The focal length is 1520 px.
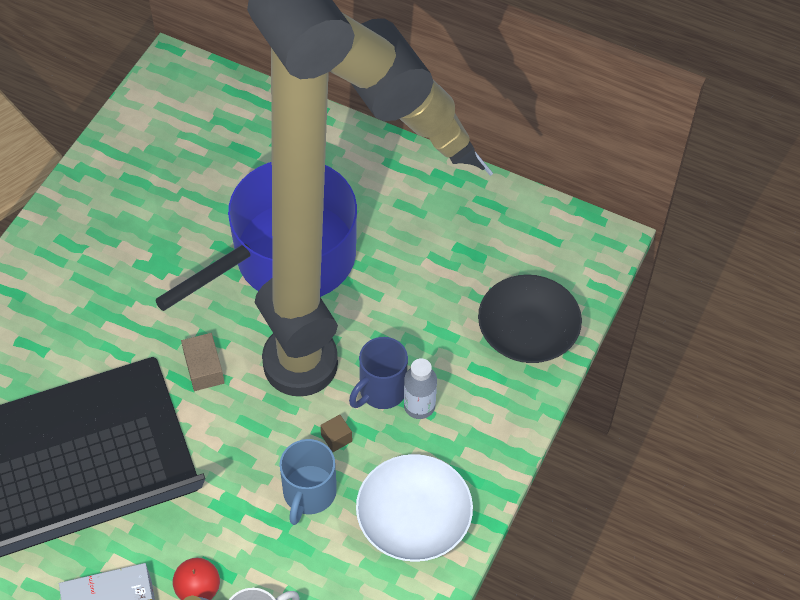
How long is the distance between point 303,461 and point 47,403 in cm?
40.2

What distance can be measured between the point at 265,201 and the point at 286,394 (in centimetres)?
34.9

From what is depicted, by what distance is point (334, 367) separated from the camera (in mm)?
2310

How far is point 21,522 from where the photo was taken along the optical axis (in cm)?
218.7

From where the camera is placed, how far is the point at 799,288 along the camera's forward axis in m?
3.292

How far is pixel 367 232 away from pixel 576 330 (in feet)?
1.265

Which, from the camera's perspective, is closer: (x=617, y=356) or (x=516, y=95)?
(x=516, y=95)

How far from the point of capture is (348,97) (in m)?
2.597

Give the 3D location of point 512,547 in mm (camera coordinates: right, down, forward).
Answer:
(219, 482, 2964)

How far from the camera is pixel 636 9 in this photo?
12.212 feet

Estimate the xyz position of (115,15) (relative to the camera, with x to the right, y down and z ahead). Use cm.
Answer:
(-69.1, -69.1, 369.5)

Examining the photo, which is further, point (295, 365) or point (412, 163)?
point (412, 163)

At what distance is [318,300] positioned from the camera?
2.175 metres

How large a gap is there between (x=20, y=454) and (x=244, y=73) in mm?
801

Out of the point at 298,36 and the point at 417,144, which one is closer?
the point at 298,36

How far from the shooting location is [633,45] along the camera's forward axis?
3660 mm

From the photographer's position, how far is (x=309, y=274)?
2.088m
